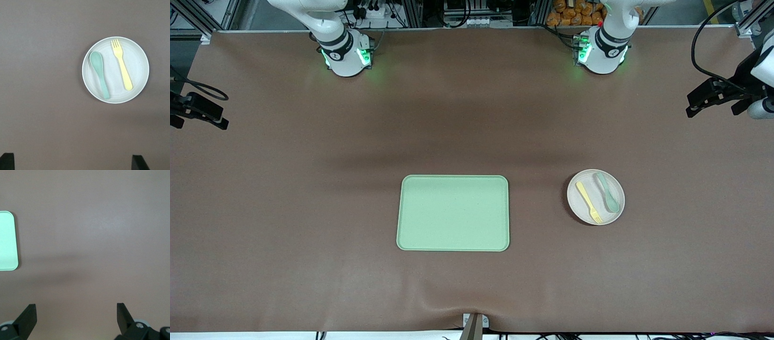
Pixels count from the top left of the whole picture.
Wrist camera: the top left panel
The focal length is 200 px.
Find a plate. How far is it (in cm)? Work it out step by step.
Pixel: (113, 79)
Opposite edges: (81, 70), (149, 70)
Size in the image = 149 - 81 = 68 px
Actual size ≈ 20.4 cm
Depth = focal length · actual size / size in the image = 200 · 20.4 / 68 = 60.0 cm
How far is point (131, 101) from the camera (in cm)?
62.8
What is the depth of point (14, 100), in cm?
63.7
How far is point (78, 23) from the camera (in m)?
0.599
